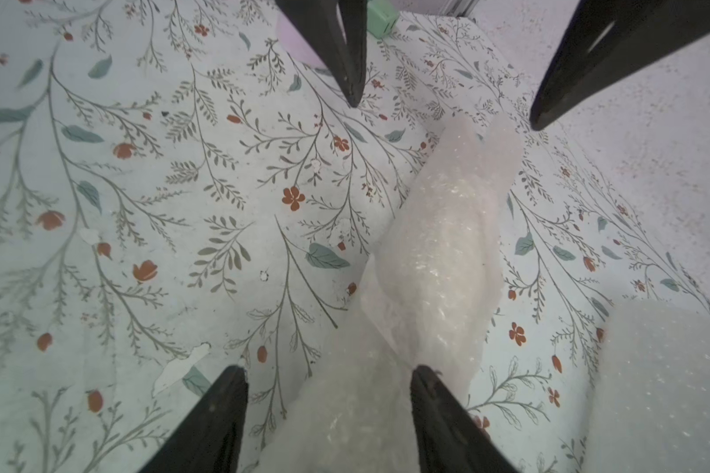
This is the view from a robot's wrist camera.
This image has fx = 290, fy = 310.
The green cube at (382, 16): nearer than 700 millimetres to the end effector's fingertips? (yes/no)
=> Yes
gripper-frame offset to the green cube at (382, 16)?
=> Right 63 millimetres, up 132 millimetres, forward 360 millimetres
